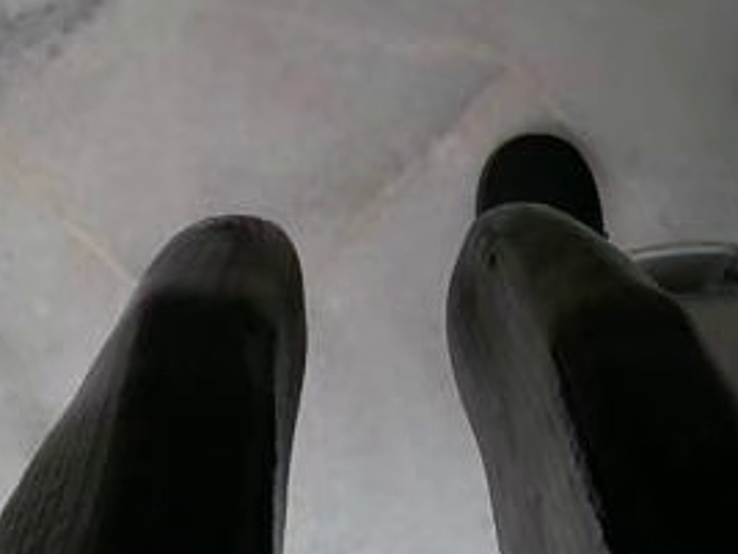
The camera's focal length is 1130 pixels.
| distance from the surface at column 709, row 42 to the surface at column 464, row 97 | 14.3 centimeters |
| the surface at column 419, row 67 depth (from camera) | 65.9 centimeters |
| depth of the surface at column 202, row 56 | 66.4 centimeters |
| range to the surface at column 386, row 45 | 65.9 centimeters |
| the surface at column 464, row 97 distance from viewpoint | 65.9 centimeters |
